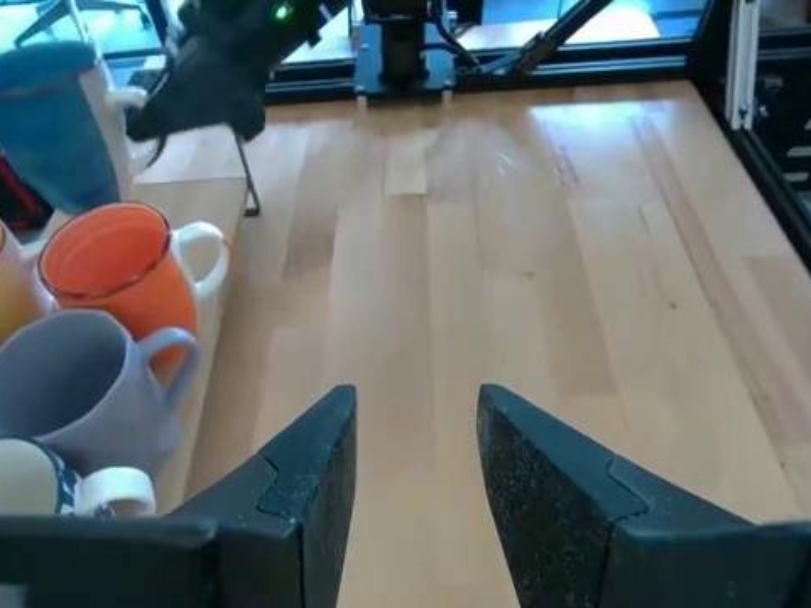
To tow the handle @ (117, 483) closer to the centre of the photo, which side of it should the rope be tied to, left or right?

right

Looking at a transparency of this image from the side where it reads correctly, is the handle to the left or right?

left

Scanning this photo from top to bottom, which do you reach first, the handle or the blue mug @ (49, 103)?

the blue mug

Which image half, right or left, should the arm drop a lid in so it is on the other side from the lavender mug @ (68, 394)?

right

